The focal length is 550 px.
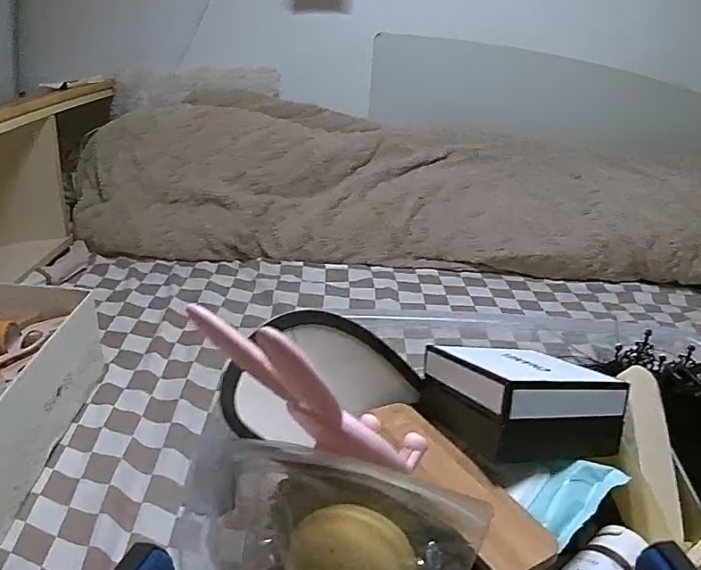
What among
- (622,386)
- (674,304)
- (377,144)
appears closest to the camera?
(622,386)

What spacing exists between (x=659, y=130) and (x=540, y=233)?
528 mm

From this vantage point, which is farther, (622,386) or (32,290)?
(32,290)

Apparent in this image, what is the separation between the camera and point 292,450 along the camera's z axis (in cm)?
23.7

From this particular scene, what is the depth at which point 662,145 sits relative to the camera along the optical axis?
115.1 centimetres

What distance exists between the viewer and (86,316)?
593 millimetres

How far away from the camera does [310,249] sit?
0.966 metres

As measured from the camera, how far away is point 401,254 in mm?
969

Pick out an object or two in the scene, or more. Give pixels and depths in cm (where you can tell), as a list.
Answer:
- wooden board [477,493]
- black-and-white box [526,400]: 28.3 cm
- teal packet [571,493]: 28.1 cm
- pink clip [308,395]: 21.8 cm
- beige blanket [495,208]: 97.2 cm

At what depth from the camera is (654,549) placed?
0.089 metres

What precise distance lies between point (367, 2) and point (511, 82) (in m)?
0.361

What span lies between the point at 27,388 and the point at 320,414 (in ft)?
1.269

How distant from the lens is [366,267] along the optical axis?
969 mm

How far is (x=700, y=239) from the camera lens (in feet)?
2.889

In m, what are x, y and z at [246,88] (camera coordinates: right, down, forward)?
(-0.217, -0.412, 1.077)

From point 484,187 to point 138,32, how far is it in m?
0.869

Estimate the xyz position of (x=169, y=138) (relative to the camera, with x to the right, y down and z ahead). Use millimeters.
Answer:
(-336, -281, 960)

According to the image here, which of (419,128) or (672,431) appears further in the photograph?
(419,128)
